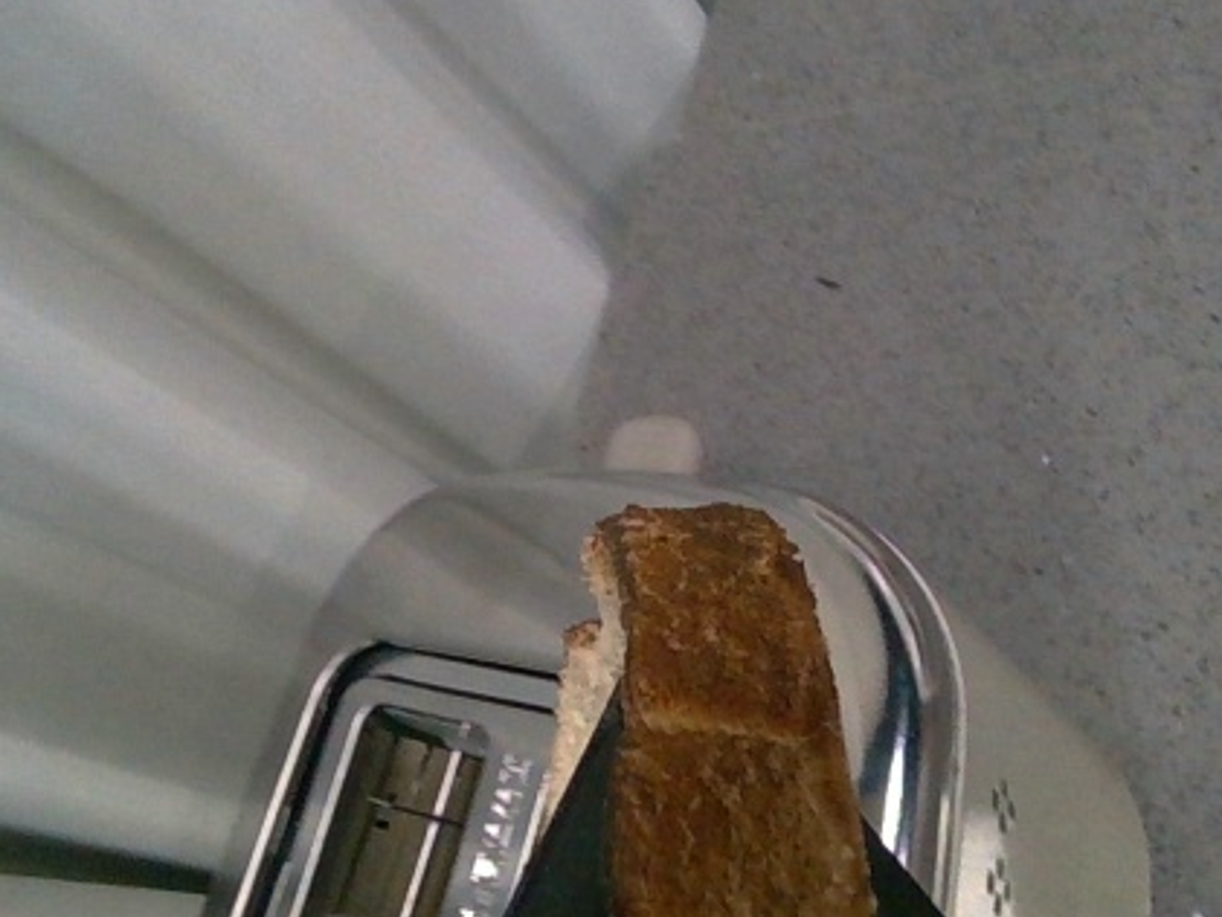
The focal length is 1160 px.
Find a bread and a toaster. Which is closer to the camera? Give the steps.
Bread: at (744, 915), depth ≈ 6.6 cm
Toaster: at (375, 863), depth ≈ 24.6 cm
Compare the depths: 6.6 < 24.6
Answer: bread
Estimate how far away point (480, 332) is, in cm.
50.6
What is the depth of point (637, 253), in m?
0.54
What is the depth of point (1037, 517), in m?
0.37
